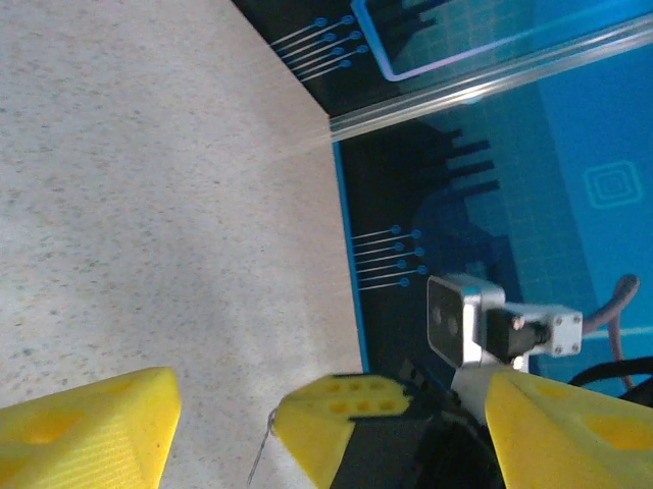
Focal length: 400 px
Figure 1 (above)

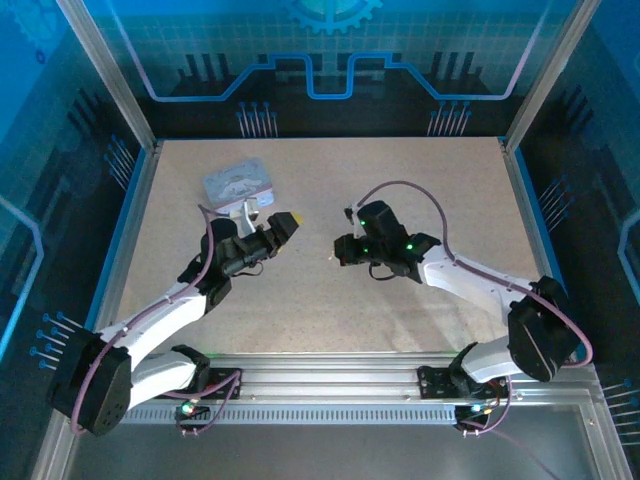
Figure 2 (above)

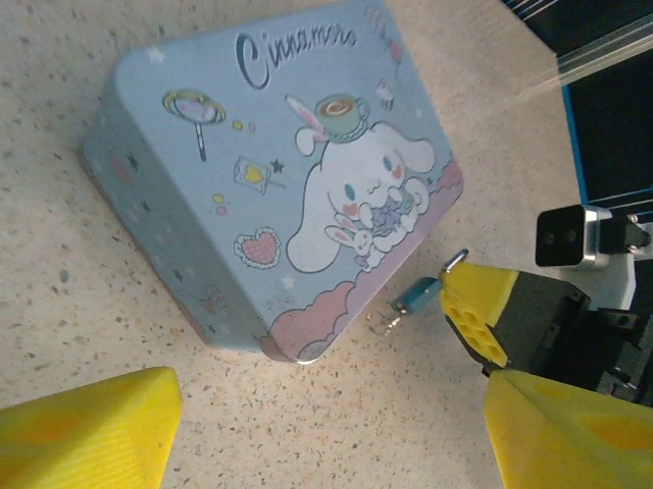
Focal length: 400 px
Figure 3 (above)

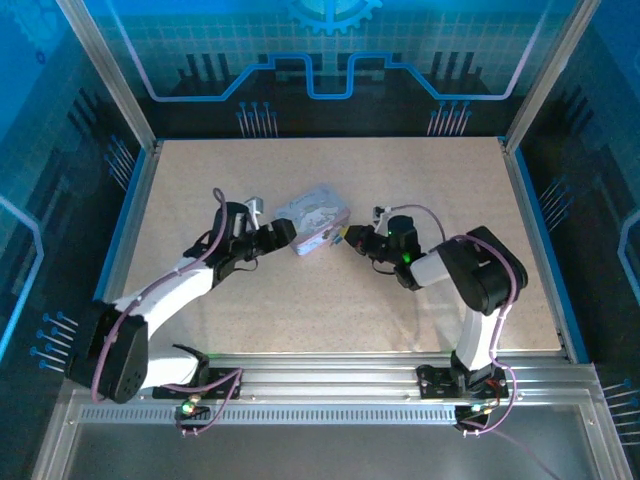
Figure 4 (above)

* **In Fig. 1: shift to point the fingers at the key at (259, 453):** 7.2 cm left, 29.6 cm down
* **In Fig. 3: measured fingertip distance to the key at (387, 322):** 20.9 cm
